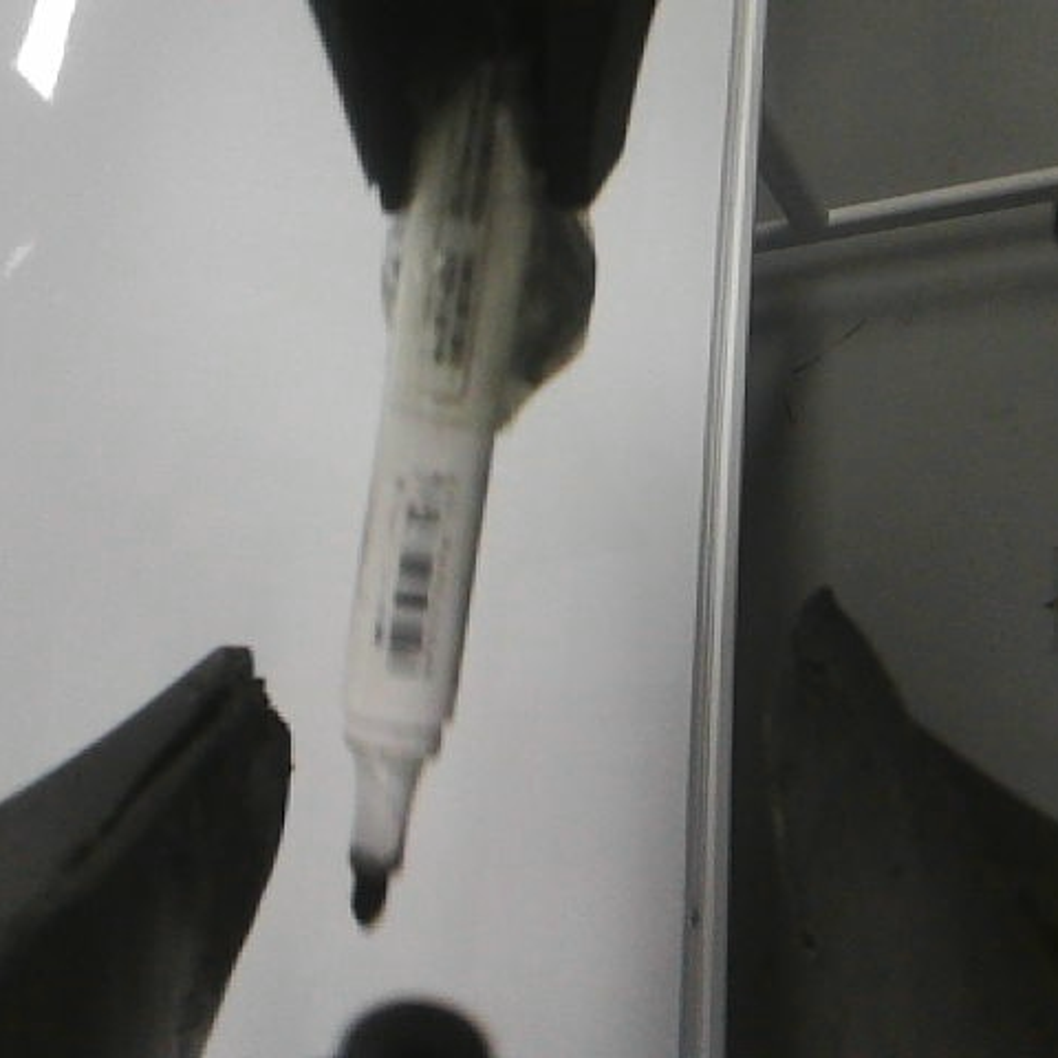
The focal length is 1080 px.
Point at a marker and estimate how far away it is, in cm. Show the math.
Position in the image: (468, 221)
Edge pixels: (378, 915), (487, 67)
Size in pixels = √((487 − 378)² + (915 − 67)²) = 855 px
Real size ≈ 10.6 cm
Distance = focal length × real size / size in pixels = 1080 × 10.6 / 855 = 13.4 cm
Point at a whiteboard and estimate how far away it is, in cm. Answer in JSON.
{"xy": [100, 314], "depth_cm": 33.5}
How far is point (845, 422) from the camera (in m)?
1.192
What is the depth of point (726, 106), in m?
0.477
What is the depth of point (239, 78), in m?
0.370
